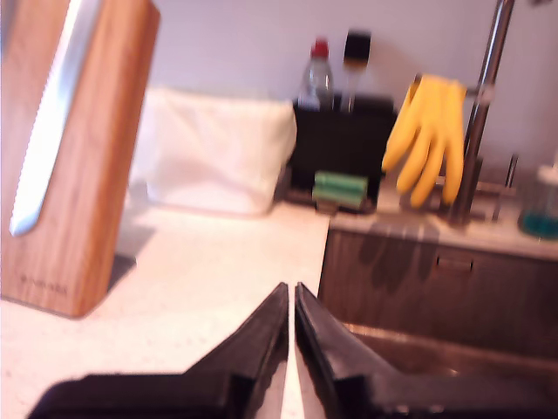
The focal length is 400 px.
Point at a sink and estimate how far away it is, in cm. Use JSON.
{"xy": [436, 350], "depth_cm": 75.6}
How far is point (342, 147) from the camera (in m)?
0.720
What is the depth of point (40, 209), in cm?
34.7
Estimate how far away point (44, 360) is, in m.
0.288
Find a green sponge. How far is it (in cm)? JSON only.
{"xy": [340, 187], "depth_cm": 73.3}
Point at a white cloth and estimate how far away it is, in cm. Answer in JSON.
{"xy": [214, 153], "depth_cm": 59.2}
